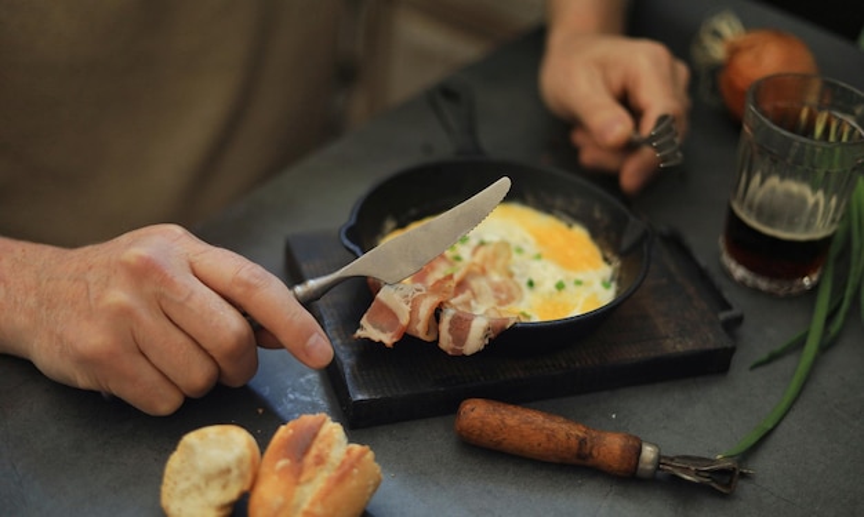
<question>Edge to edge, how wide is the cast iron skillet near [527, 190]? A rough figure will do.</question>
<answer>17 centimeters</answer>
<question>Set the gripper width for the metal utensil in hand near [407, 246]: how wide is it? A rough figure will do.</question>
<answer>2 centimeters</answer>
<question>Would you mind estimating how wide the fork near [663, 141] is? A rough figure will do.</question>
<answer>3 centimeters</answer>
<question>From where the camera stands, is the cast iron skillet near [527, 190] or the metal utensil in hand near [407, 246] closer?</question>
<answer>the metal utensil in hand</answer>
<question>What distance is the fork near [663, 141] from the camera at? A rough figure will do.</question>
<answer>93 centimeters</answer>
<question>How far is the wooden cutting board near [590, 364] from the cast iron skillet near [527, 190]? A rough figure will do.</question>
<answer>16 centimeters</answer>
